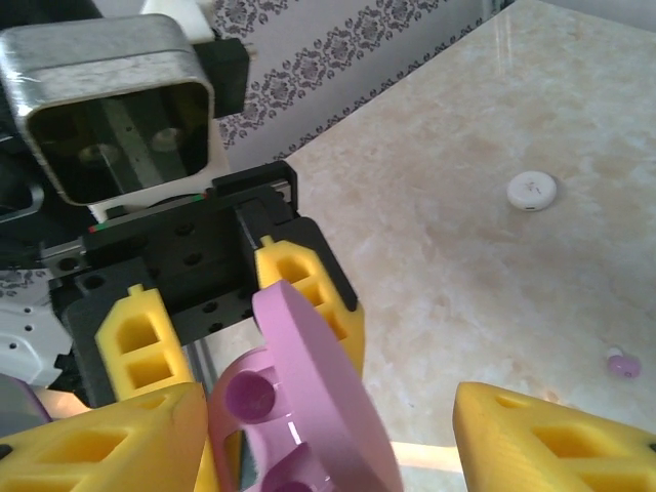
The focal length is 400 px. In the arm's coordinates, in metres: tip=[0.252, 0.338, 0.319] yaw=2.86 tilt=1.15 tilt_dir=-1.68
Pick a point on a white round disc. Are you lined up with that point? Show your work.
White round disc: pixel (531, 190)
Where the gripper would land, going straight down: (330, 402)
Gap right in the picture ~ 0.130 m
Gap up in the picture ~ 0.289 m
Picture right, in the arm's axes = (cos(yaw), sin(yaw)) = (cos(2.86), sin(2.86)) = (-0.961, 0.278)
Picture up, in the arm's axes = (-sin(yaw), cos(yaw)) = (-0.278, -0.961)
Move = gap right * picture right + gap up * picture up = 0.130 * (-0.961, 0.278) + 0.289 * (-0.278, -0.961) = (-0.205, -0.242) m
Target = tip + move = (0.252, 0.338) + (-0.205, -0.242) = (0.047, 0.096) m
Length of the move = sqrt((-0.205)**2 + (-0.242)**2) = 0.317 m
Lined up (within 0.02 m)? 0.317 >= 0.02, so no
